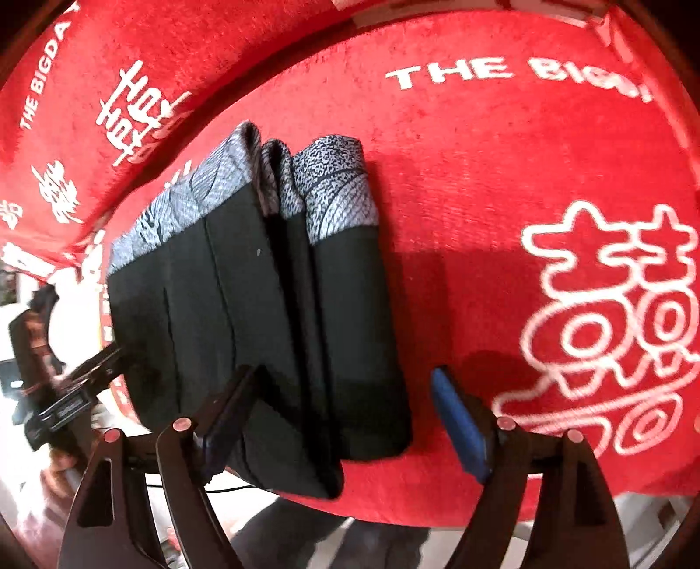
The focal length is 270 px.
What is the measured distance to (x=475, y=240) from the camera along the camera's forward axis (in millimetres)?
135

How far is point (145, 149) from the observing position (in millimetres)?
259

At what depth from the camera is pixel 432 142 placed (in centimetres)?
14.5

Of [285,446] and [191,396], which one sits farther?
[191,396]

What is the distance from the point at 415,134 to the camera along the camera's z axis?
0.491 feet

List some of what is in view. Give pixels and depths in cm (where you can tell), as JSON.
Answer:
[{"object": "folded pants", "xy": [271, 315], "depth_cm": 11.1}, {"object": "red seat", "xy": [613, 328]}, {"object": "waistband", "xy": [333, 184], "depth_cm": 11.6}]

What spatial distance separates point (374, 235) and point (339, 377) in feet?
0.210

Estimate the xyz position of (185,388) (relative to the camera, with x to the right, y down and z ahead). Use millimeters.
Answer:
(-115, 65, 161)

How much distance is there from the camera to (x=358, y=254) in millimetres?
113

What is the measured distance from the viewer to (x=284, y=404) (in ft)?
0.369

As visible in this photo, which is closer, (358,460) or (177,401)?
(358,460)

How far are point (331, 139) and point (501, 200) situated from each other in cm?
9.9

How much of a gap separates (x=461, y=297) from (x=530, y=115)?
135mm

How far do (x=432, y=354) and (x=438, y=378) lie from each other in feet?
0.160

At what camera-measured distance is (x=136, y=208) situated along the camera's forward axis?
0.344 meters

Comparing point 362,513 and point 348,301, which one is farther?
point 362,513

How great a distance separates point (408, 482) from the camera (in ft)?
0.503

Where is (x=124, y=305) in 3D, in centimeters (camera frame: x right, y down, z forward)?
(-20.2, 0.7, 18.5)
